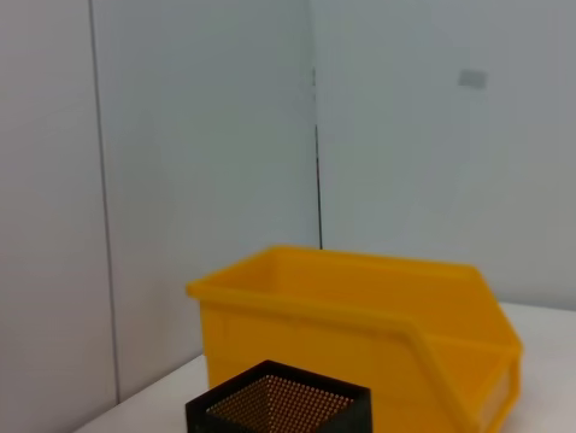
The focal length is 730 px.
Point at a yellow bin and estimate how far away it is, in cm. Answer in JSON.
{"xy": [416, 331], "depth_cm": 46.4}
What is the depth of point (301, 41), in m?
0.927
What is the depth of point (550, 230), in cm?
84.6
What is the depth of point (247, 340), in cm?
54.5
